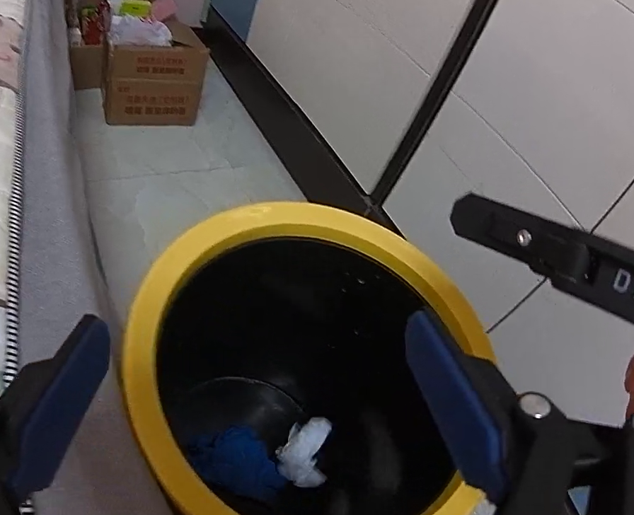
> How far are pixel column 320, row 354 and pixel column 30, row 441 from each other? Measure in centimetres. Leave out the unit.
41.0
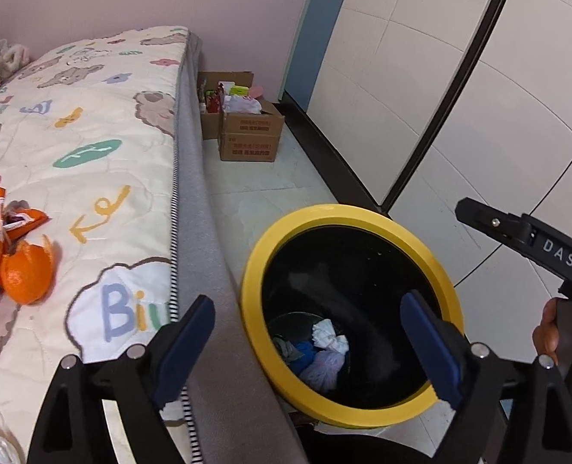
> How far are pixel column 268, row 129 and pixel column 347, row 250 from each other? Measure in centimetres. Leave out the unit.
95.5
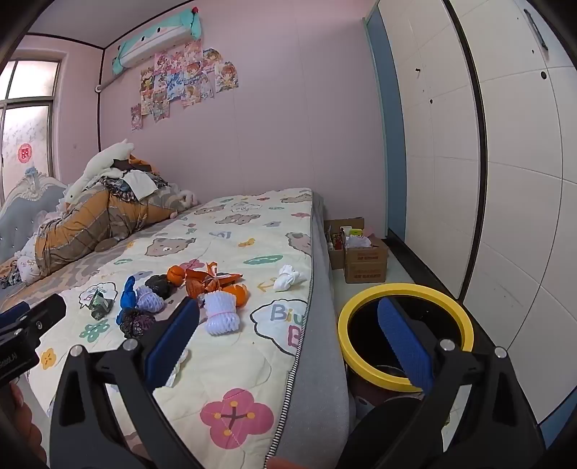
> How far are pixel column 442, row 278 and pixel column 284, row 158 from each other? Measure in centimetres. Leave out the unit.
145.0
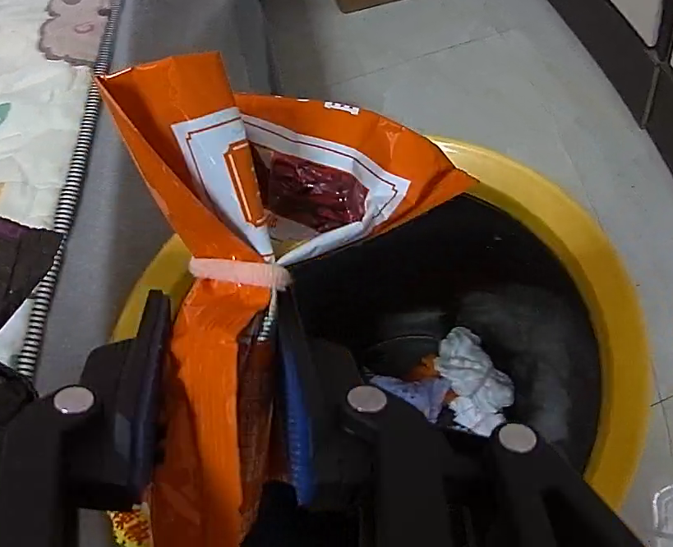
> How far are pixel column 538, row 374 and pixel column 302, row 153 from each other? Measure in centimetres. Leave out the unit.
28.1
